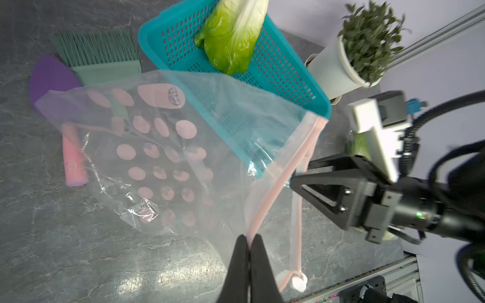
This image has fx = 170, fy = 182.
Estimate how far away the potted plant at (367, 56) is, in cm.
41.2
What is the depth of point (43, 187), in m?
0.272
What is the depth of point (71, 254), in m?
0.274
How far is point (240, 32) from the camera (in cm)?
33.0
